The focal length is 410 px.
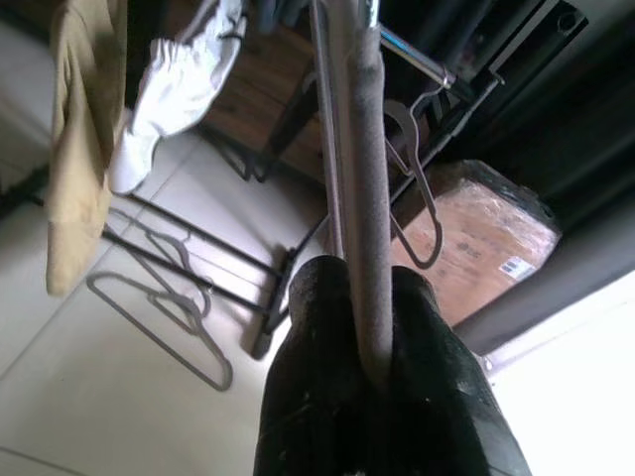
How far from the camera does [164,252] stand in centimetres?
101.0

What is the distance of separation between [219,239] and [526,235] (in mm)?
821

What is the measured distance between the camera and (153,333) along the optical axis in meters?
0.89

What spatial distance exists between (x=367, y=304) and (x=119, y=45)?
61.5 cm

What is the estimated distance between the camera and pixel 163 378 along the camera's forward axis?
84.8 centimetres

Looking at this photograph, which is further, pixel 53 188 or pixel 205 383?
pixel 205 383

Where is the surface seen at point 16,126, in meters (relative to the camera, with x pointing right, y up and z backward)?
(-0.780, 0.287, -1.027)

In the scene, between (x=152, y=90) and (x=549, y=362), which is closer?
(x=152, y=90)

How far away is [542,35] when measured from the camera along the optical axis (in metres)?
1.00

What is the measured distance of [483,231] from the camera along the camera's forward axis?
1.06 metres

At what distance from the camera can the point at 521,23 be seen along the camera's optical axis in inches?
40.91

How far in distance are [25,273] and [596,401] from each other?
134.2 cm

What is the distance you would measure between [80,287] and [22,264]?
125 millimetres

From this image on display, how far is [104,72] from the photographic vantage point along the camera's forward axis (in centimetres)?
52.8

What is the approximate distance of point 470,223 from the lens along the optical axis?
1.06m

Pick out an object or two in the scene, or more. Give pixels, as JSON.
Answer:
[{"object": "grey hanger", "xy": [366, 189]}]

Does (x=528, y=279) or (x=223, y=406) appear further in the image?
(x=528, y=279)

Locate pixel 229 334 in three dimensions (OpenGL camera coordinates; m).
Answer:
(-0.220, -0.235, -0.975)
